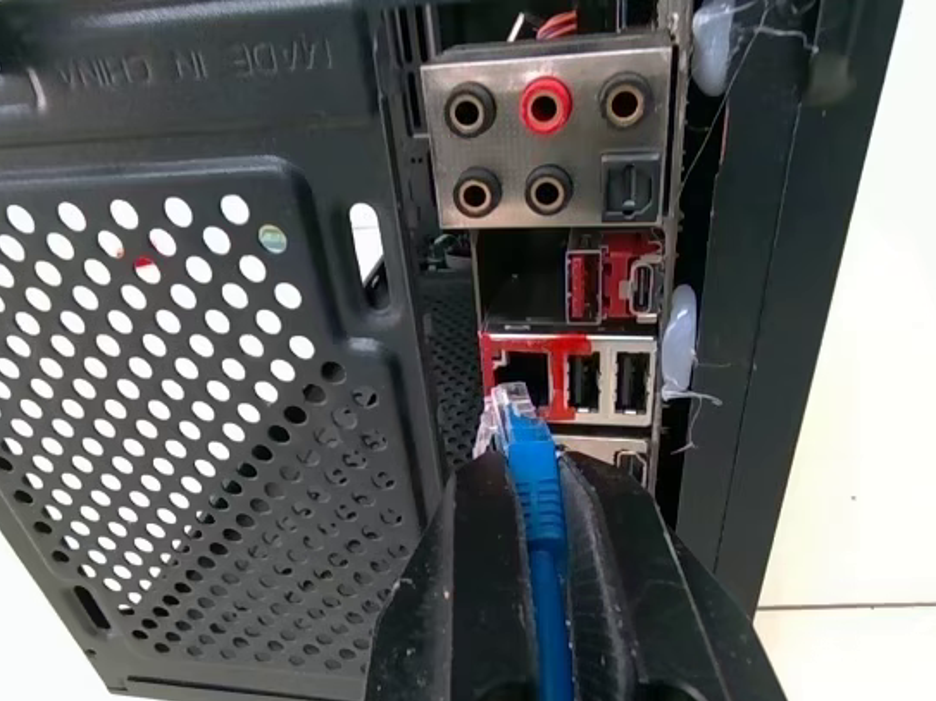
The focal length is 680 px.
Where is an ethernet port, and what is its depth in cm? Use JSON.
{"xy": [526, 369], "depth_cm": 13.0}
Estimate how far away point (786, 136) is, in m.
0.099
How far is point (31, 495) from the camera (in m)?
0.165
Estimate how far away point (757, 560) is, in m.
0.150
